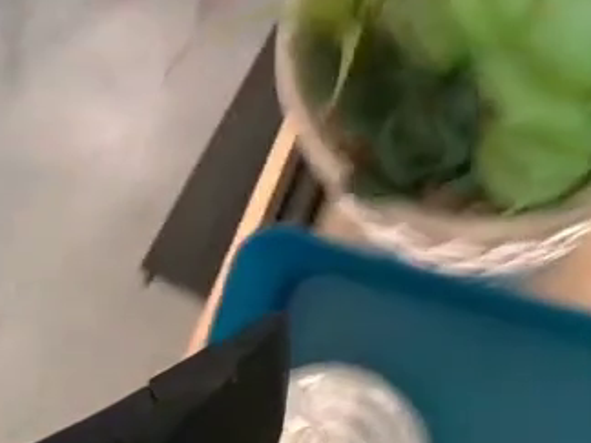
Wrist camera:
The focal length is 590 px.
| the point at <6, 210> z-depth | 57.2 inches |
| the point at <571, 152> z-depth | 6.6 inches |
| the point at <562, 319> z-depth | 10.4 inches |
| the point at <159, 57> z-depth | 57.2 inches |
